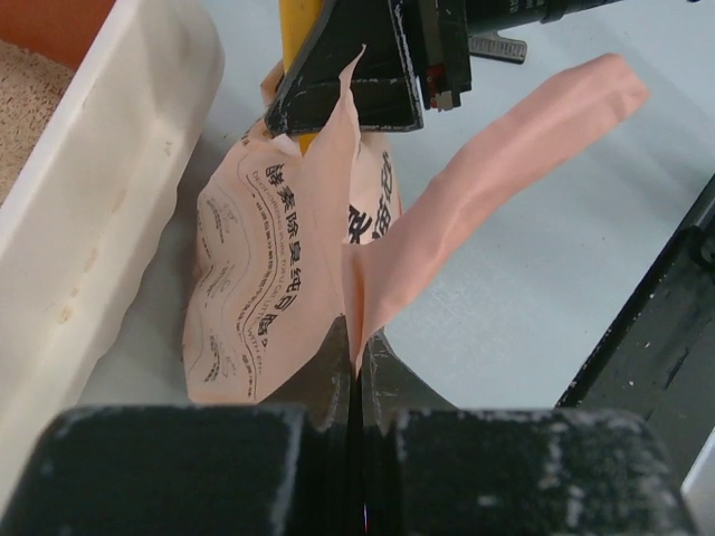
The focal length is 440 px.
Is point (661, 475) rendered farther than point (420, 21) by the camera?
No

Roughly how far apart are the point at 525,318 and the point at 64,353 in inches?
14.34

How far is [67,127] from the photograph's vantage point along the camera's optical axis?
21.5 centimetres

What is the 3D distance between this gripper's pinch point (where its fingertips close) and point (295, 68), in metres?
0.122

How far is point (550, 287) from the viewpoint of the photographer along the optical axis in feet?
1.382

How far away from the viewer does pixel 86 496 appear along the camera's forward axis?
0.031 metres

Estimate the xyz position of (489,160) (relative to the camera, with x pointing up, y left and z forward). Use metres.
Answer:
(0.025, -0.029, 0.098)

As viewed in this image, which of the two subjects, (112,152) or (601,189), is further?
(601,189)

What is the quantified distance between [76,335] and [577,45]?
548 mm

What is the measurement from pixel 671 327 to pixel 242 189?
43.0cm

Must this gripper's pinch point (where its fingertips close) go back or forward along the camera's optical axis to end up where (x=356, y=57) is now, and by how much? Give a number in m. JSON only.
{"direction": "forward", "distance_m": 0.033}

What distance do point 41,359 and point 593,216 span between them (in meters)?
0.474

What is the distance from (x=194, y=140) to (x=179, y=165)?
0.89 inches

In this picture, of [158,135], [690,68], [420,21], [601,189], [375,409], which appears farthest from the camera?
[690,68]

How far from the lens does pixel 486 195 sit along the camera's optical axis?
100mm

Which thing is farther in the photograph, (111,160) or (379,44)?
(111,160)

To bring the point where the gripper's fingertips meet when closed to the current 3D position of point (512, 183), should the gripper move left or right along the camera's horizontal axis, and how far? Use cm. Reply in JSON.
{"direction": "right", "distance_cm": 3.7}

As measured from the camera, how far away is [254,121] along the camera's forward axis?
0.408m

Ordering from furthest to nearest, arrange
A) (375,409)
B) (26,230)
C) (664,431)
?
1. (664,431)
2. (26,230)
3. (375,409)

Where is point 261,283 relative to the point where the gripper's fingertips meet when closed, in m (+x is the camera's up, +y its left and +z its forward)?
(0.012, 0.049, 0.076)

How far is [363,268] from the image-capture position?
11.7 cm

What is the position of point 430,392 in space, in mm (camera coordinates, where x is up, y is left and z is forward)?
(-25, -14, 89)

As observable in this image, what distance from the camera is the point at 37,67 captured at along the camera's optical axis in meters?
0.377

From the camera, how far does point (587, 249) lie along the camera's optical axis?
0.435 metres

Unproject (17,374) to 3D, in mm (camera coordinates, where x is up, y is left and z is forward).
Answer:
(-55, 183, 230)

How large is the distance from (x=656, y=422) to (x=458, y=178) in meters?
0.430

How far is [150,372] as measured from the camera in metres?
0.354
